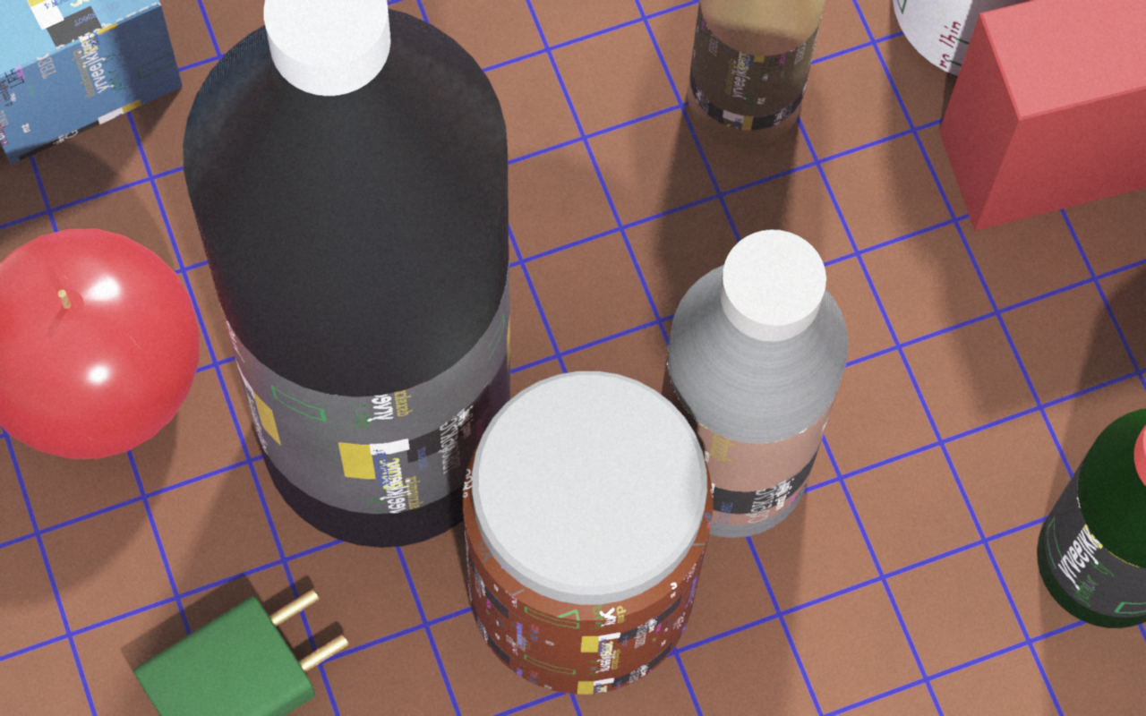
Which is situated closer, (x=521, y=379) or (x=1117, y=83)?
(x=1117, y=83)

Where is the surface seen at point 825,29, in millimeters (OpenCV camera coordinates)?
(95, -123, 1000)

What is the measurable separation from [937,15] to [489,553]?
0.918ft

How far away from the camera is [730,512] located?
2.959 feet

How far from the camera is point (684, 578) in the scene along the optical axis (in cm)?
81.9

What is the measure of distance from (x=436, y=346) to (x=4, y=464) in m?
0.24

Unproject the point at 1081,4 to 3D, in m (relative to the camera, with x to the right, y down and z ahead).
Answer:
(0.171, -0.119, 0.899)

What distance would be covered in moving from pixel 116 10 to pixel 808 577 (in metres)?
0.31

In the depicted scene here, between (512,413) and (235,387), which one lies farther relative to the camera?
(235,387)

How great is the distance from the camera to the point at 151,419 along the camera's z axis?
0.90 metres

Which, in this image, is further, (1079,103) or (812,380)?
(1079,103)

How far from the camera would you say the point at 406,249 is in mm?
702

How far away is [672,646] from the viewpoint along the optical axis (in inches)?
35.57

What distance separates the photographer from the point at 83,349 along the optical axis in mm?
875

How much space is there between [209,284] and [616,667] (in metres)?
0.21

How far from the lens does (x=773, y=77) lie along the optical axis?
929 mm

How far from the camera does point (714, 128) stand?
97.5cm
